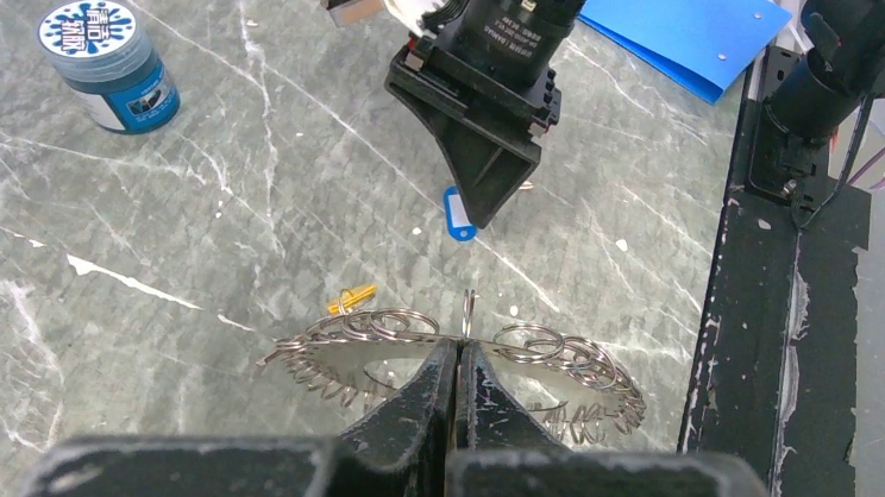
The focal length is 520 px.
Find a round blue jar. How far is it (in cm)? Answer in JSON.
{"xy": [101, 54], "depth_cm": 33.9}
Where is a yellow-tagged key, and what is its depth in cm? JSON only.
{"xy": [353, 296], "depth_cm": 35.8}
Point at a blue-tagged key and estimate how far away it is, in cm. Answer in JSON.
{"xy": [462, 231], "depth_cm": 39.2}
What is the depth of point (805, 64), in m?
0.43
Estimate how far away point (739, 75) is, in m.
0.51
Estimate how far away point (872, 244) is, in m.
0.43
